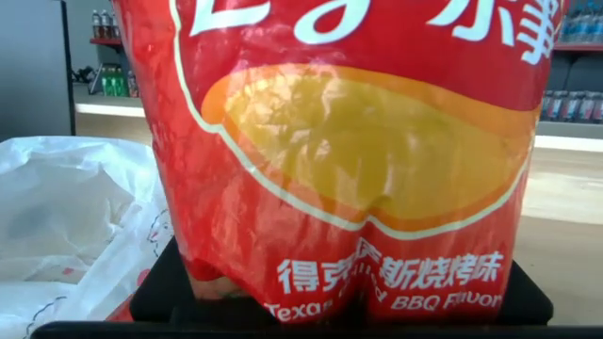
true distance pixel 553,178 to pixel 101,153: 70 centimeters
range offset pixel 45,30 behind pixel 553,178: 10 centimeters
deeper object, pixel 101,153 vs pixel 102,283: pixel 101,153
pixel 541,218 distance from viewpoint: 52 centimeters
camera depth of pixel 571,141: 40 centimeters
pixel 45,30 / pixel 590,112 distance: 183 centimeters
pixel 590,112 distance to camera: 127 centimeters
